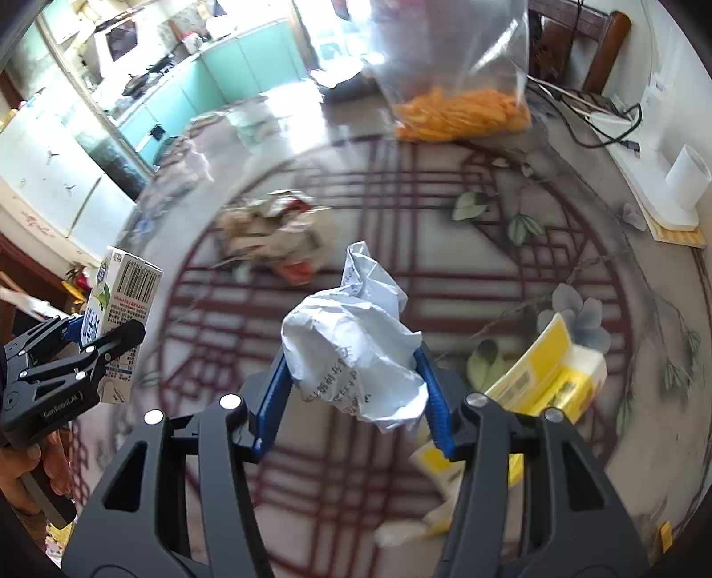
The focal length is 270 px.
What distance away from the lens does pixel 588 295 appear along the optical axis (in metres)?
0.156

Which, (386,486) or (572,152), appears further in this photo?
(572,152)

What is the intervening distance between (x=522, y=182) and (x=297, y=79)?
252.6cm

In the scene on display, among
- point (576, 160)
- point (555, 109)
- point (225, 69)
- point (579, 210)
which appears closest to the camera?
point (579, 210)

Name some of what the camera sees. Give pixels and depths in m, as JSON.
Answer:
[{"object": "flattened yellow box", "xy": [548, 378], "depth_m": 0.122}, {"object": "crumpled white paper", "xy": [356, 351], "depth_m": 0.087}]

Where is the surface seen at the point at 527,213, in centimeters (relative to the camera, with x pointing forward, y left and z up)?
(19.8, -15.0, 5.6)

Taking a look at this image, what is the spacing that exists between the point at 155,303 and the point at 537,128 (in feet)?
1.629

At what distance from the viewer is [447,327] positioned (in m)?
0.175

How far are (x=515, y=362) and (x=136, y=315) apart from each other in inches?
10.15

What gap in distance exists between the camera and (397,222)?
0.221 metres

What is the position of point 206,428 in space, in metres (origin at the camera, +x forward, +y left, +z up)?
(0.060, 0.042, -0.042)

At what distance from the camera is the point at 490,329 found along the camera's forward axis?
16.7 centimetres

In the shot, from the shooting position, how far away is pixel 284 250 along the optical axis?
0.173 m

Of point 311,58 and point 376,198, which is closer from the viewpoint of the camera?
point 376,198

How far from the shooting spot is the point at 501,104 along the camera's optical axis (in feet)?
0.681

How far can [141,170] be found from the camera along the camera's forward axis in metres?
1.235

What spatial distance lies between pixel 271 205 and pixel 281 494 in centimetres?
20.7

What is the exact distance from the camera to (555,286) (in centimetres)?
16.7
